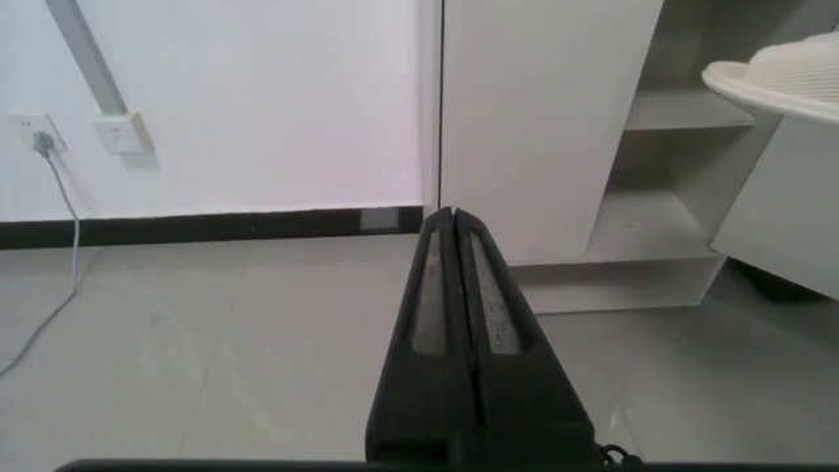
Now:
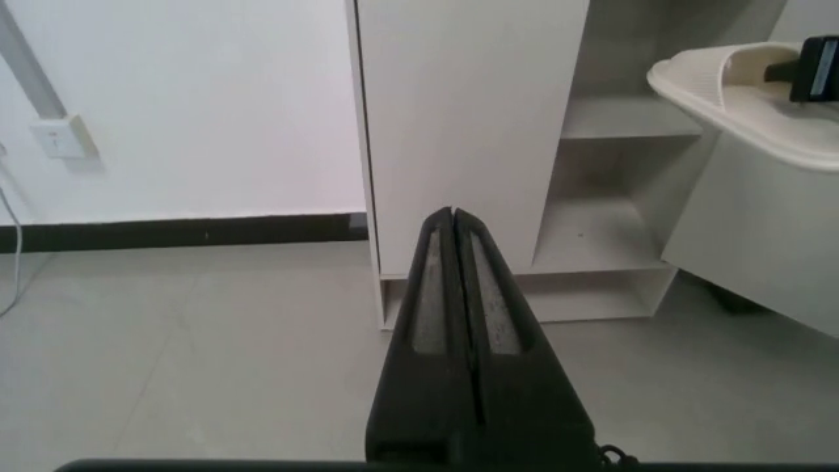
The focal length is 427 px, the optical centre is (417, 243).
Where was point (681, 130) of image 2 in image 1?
[732, 121]
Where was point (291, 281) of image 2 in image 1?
[340, 273]
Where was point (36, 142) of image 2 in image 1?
[96, 138]
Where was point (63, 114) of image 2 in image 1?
[124, 111]
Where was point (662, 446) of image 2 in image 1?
[717, 429]
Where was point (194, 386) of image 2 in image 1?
[256, 373]
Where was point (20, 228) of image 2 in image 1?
[78, 223]
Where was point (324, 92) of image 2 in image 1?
[377, 87]
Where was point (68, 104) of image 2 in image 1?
[128, 101]
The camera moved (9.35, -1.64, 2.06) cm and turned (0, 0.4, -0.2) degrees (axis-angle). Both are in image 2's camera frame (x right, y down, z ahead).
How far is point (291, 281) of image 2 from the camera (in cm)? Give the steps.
In image 1: (340, 273)
Lens distortion: small
Without the rotation = (340, 273) rotated by (0, -0.4, 0.2) degrees = (337, 273)
Parallax in x = 337 - 291 = 46 px
Pixels from centre = 337 - 417 = -80 px
Depth = (focal length * move right - pixels from centre * move ahead) / parallax = (427 * 9.35 - (-80) * 2.06) / 46 = (3992.45 - (-164.8)) / 46 = 4157.25 / 46 = 90.4 cm
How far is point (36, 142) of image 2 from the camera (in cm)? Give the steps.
In image 1: (96, 138)
Lens distortion: small
Without the rotation = (96, 138) rotated by (0, -0.4, 0.2) degrees = (92, 136)
Parallax in x = 92 - 36 = 56 px
Pixels from centre = 92 - 417 = -325 px
Depth = (focal length * move right - pixels from centre * move ahead) / parallax = (427 * 9.35 - (-325) * 2.06) / 56 = (3992.45 - (-669.5)) / 56 = 4661.95 / 56 = 83.2 cm
